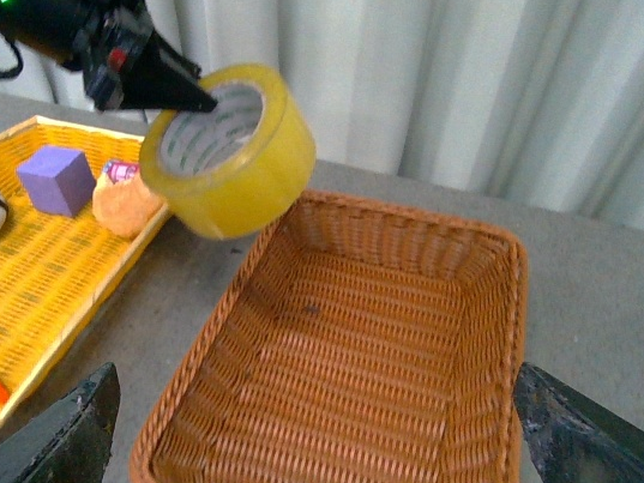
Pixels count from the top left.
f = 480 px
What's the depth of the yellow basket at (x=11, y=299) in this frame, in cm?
Depth: 50.5 cm.
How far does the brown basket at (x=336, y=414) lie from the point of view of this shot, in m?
The depth is 0.397 m.
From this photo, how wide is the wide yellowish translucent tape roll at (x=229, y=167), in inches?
Around 4.2 in across.
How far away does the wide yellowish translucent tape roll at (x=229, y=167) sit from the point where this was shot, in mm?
I'd estimate 297 mm.
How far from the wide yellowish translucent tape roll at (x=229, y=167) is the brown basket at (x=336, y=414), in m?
About 0.224 m, straight-line.
